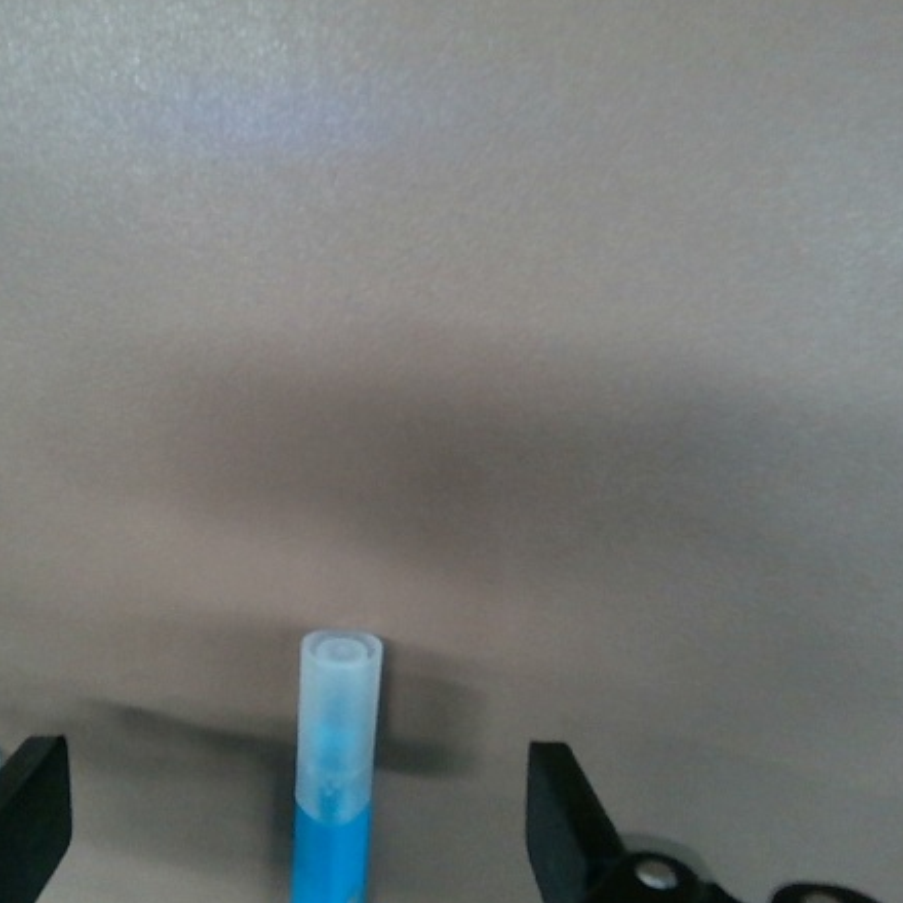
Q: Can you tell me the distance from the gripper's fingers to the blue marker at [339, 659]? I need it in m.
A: Roughly 0.027 m
